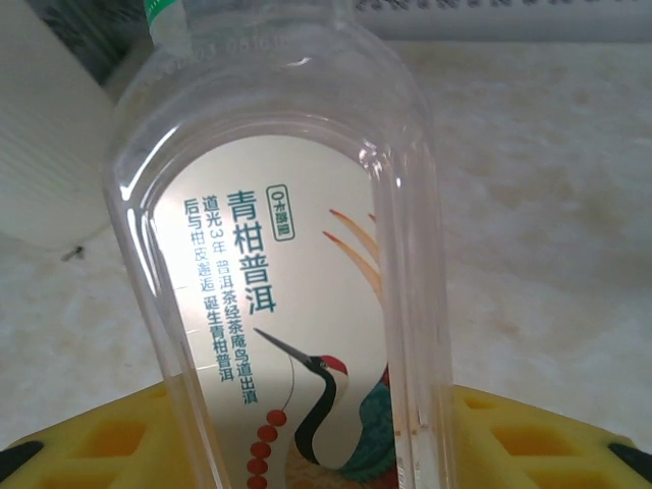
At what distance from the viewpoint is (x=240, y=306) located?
74 mm

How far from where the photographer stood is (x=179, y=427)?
0.070 metres

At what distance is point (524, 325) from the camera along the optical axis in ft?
1.073

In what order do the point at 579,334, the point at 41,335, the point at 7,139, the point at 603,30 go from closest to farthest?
the point at 579,334
the point at 7,139
the point at 603,30
the point at 41,335

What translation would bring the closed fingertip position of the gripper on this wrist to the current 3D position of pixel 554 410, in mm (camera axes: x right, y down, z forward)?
(169, 84, 201)

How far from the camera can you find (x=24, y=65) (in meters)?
0.394

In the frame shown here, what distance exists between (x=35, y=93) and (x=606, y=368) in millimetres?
576

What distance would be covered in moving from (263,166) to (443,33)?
0.533 metres

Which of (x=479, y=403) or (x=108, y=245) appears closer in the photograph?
(x=479, y=403)

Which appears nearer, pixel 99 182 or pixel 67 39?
pixel 99 182

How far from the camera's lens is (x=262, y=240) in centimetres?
7.3

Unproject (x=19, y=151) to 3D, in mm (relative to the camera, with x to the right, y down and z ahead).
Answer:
(-314, -100, 406)

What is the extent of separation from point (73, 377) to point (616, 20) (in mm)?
701

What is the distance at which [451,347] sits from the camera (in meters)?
0.336

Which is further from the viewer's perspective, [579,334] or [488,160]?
[488,160]

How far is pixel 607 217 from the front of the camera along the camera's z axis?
34.6cm

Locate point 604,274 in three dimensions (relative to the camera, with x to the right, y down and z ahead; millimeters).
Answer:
(229, 21, 326)

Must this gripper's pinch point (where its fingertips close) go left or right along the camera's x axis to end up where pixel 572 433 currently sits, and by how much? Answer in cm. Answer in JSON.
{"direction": "right", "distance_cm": 4.0}

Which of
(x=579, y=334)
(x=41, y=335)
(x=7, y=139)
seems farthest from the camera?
(x=41, y=335)

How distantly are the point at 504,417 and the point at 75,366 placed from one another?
1.617 ft

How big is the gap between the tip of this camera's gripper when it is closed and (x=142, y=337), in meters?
0.399

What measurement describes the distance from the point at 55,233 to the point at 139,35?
43.4 centimetres

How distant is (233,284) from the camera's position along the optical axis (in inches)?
2.90

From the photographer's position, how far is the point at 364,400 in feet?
0.256

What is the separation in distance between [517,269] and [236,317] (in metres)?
0.331

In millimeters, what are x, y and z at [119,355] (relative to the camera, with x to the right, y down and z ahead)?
(-223, 115, 430)

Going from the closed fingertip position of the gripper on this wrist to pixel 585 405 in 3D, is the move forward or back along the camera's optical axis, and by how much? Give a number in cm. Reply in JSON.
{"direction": "forward", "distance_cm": 19.7}
